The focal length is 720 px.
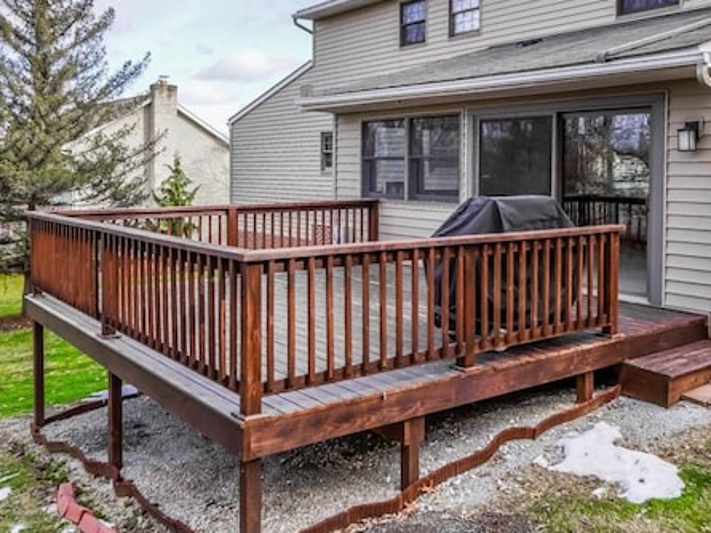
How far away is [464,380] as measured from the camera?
4.29 meters

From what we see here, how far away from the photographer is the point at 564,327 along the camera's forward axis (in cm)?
488

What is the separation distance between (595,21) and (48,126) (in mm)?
10219

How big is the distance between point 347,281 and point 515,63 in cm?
487

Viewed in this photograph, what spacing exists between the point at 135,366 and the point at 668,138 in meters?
4.77

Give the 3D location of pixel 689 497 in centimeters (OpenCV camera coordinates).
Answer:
(176, 121, 386)

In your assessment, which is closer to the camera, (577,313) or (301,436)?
(301,436)

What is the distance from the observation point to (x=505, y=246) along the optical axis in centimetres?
448

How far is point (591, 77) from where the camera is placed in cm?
611

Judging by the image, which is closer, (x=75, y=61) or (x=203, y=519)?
(x=203, y=519)

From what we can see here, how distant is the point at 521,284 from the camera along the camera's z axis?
15.0 feet

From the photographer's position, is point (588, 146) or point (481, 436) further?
point (588, 146)

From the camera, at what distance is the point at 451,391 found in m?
4.23

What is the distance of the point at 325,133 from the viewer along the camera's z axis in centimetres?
1559

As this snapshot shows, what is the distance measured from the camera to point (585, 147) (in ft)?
24.1

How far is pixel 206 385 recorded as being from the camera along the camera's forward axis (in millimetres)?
4012

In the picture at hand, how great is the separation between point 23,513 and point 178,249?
2.17m

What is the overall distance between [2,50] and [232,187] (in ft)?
21.7

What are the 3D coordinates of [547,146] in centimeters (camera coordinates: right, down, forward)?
(196, -123, 738)

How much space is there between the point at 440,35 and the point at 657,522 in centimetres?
955

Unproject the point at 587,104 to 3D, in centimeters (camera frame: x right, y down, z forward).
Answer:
(220, -154, 688)

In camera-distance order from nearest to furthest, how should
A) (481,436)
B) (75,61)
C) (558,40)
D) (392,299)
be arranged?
(481,436), (392,299), (558,40), (75,61)

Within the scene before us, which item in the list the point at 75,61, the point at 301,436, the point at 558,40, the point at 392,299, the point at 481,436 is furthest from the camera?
the point at 75,61
